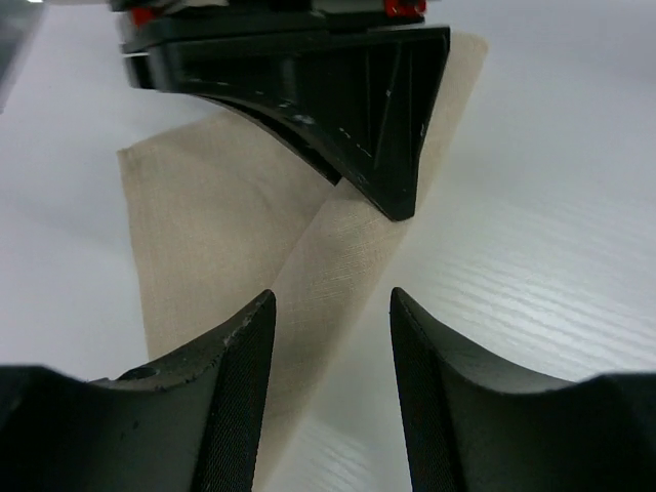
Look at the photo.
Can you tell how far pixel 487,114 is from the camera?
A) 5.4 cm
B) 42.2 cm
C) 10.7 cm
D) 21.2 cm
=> D
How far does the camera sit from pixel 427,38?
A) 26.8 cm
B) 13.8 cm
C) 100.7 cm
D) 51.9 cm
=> B
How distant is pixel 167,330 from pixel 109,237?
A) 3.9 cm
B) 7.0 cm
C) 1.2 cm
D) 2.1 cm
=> B
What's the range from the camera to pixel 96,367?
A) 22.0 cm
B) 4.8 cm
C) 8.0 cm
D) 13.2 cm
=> A
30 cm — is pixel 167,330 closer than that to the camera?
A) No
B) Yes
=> B
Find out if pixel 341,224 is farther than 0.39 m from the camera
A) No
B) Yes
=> A
